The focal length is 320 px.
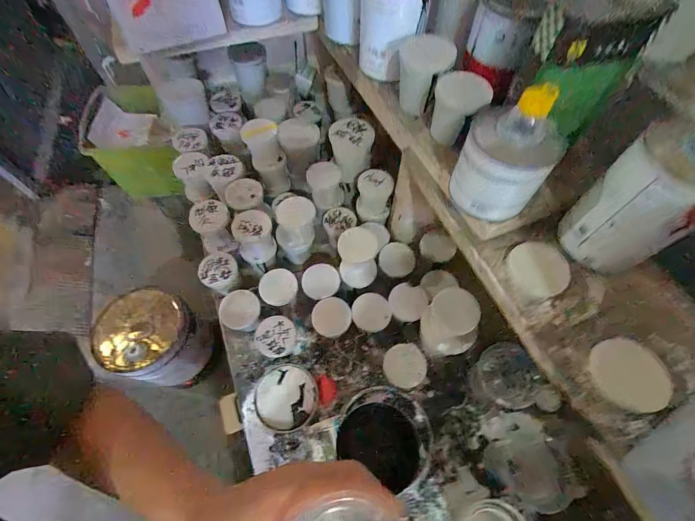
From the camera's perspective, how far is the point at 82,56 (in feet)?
3.233

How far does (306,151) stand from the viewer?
667mm

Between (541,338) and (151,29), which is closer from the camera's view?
(541,338)

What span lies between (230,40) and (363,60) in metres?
0.250

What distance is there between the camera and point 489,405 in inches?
22.36

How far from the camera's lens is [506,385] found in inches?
22.52

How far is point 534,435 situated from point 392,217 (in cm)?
46.6

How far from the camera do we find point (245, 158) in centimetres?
66.9

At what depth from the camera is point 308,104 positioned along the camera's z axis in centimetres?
74.4

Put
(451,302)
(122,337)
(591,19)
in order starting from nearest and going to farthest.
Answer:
1. (591,19)
2. (451,302)
3. (122,337)

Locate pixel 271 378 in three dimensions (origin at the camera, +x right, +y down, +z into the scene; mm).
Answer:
(-138, 215, 579)

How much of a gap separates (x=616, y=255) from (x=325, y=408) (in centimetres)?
48.3

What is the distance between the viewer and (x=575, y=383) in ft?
1.092

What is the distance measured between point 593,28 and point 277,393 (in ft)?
2.112

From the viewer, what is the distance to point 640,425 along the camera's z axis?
0.308 meters

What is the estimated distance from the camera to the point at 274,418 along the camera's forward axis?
0.563 meters

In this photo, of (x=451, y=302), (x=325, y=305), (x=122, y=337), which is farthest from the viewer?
(x=122, y=337)

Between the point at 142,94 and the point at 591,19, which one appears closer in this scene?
the point at 591,19

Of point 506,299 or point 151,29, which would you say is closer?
point 506,299

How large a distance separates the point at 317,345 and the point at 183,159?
47.0 centimetres

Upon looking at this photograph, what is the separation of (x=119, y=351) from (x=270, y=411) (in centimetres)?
60.9

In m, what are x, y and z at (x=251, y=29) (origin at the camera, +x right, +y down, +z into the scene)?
(-0.171, -0.414, 0.569)

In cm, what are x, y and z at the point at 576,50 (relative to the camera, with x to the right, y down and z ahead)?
(22.7, -20.8, 31.5)
